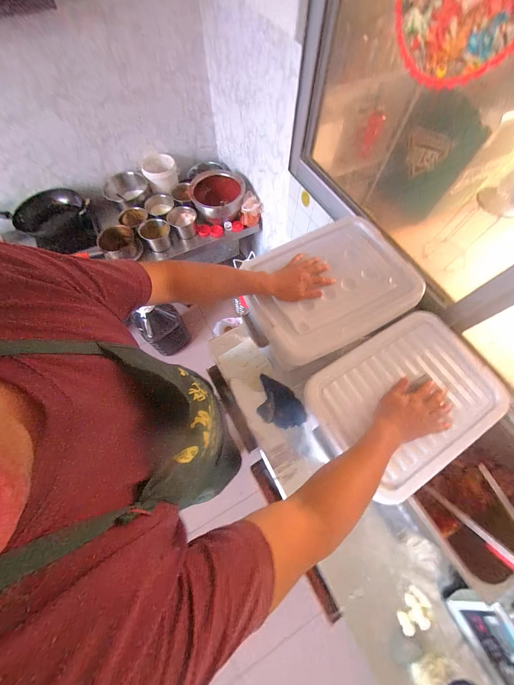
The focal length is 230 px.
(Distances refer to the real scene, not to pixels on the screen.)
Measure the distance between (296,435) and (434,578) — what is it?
0.445 meters

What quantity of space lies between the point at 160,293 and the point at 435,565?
915mm

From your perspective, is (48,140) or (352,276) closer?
(352,276)

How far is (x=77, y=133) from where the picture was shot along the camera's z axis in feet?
3.590

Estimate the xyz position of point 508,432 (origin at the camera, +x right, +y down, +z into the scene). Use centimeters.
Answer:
(62.1, 22.2, 57.0)

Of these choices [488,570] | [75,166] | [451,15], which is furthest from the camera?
[75,166]

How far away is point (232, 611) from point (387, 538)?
0.579 metres

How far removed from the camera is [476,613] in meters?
0.497

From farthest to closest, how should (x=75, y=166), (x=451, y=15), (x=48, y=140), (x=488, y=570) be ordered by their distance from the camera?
(x=75, y=166), (x=48, y=140), (x=488, y=570), (x=451, y=15)

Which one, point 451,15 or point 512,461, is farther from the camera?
point 512,461

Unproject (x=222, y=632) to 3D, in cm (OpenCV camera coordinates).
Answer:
(-2.9, 24.3, 19.3)

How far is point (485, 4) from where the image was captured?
35.1 centimetres

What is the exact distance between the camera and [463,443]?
47.1 centimetres

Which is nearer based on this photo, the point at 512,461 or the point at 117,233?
the point at 512,461

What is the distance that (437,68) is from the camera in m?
0.420

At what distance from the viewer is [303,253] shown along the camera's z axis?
61.7cm

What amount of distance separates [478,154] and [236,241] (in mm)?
1679

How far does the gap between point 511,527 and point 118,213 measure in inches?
74.74

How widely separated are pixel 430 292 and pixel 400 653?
860mm

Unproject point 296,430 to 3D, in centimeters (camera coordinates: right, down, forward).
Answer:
(11.7, 26.0, 67.8)

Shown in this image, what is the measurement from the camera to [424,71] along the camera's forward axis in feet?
1.397

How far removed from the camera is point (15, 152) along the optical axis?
1052 millimetres

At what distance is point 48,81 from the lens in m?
0.929
